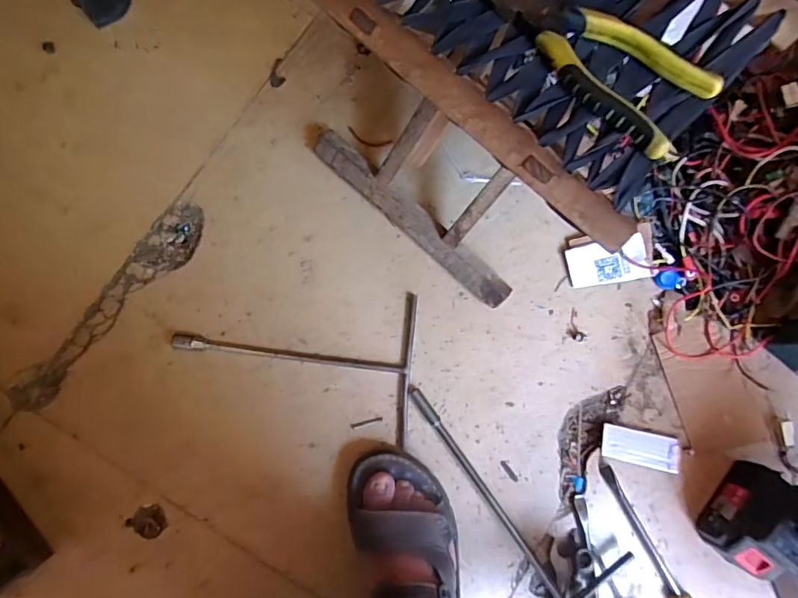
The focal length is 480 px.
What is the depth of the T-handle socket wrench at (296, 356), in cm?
58.2
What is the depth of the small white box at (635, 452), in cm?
59.6
